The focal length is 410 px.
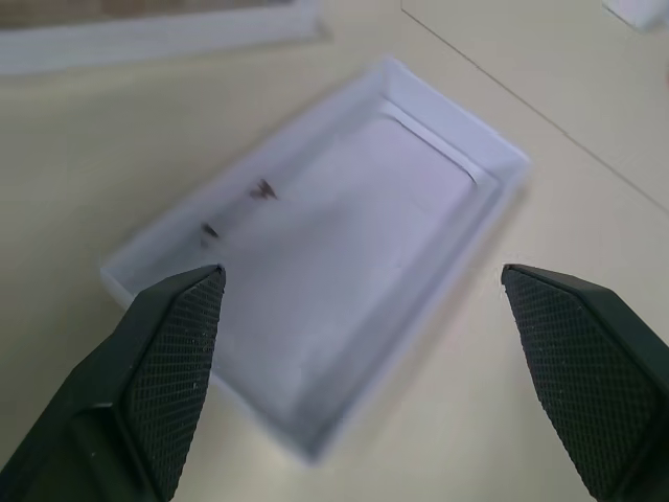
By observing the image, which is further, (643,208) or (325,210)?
(643,208)

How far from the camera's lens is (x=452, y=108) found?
0.240 meters

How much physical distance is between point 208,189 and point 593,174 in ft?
0.842

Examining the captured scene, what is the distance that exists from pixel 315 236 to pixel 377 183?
5.3 centimetres

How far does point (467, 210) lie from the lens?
23.0 centimetres

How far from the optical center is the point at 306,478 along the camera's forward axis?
5.70 inches

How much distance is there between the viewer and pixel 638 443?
0.197 ft

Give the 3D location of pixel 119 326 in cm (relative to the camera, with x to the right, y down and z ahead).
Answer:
(-3.4, 1.2, 6.7)

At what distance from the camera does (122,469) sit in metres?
0.059

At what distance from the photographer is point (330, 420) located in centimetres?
15.7

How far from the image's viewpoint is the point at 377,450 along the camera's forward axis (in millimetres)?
156

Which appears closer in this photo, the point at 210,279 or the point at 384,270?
the point at 210,279

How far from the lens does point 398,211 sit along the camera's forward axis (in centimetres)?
22.0

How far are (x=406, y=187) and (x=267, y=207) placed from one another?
0.080m

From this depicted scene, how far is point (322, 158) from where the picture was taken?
22.9cm

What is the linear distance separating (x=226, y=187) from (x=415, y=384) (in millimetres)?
126

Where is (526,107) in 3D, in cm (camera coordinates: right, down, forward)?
(14.6, -10.7, 30.4)

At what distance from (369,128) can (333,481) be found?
18.9cm

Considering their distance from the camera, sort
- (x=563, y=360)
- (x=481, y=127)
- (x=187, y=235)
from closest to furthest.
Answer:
(x=563, y=360) → (x=187, y=235) → (x=481, y=127)

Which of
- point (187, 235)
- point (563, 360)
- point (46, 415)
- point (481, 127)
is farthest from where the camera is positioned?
point (481, 127)

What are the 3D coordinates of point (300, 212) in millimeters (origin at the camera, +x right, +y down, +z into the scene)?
(-14, -19, 205)

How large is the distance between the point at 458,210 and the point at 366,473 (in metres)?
0.143
